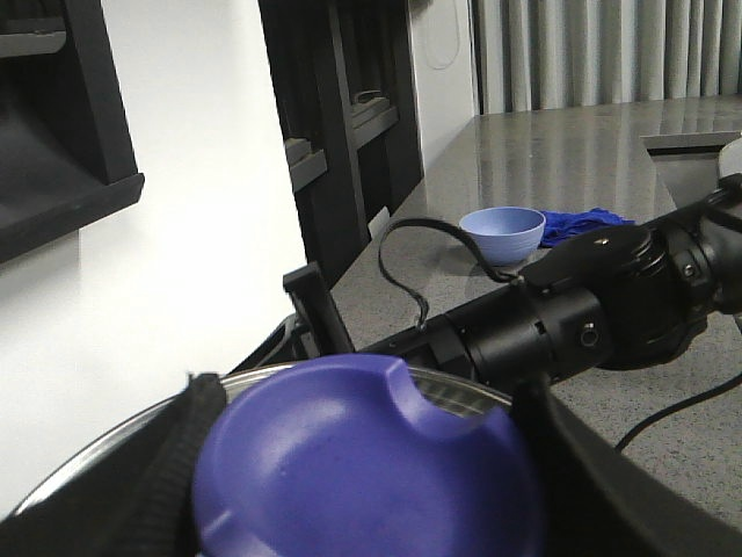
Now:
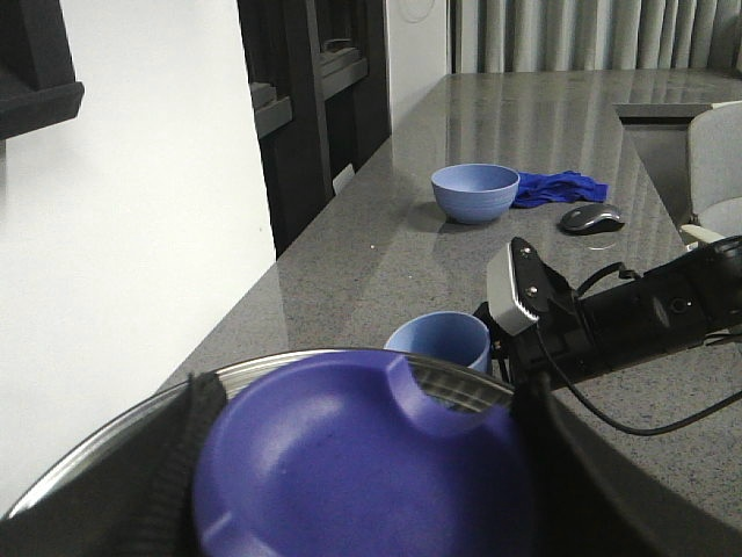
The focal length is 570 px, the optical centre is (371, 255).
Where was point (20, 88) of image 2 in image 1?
[93, 184]
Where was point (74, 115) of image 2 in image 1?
[136, 201]
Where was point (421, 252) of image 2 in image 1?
[452, 295]
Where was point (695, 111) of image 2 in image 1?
[725, 140]
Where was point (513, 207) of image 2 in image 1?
[540, 247]
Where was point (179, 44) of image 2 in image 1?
[222, 124]
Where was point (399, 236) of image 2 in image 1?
[431, 280]
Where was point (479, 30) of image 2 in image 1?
[504, 72]
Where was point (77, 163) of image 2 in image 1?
[137, 237]
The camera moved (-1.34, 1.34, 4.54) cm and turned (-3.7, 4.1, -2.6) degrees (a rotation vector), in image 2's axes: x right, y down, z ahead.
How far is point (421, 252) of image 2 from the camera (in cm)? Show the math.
Match in image 1: (452, 295)
Lens distortion: small
Corrected for the turn = (452, 295) rotated by (3.7, -4.1, 2.6) degrees = (410, 261)
Parallax in x = 410 - 421 = -11 px
Pixels from centre = 410 - 371 = 39 px
Depth = (focal length * move right - pixels from centre * move ahead) / parallax = (570 * (-1.34) - 39 * 4.54) / (-11) = (-763.8 - 177.06) / (-11) = -940.86 / (-11) = 85.5 cm
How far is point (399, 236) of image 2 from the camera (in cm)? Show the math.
Match in image 1: (431, 280)
Lens distortion: small
Corrected for the turn = (431, 280) rotated by (3.7, -4.1, 2.6) degrees = (390, 245)
Parallax in x = 390 - 399 = -9 px, too small to triangulate
Depth ~ 91.0 cm
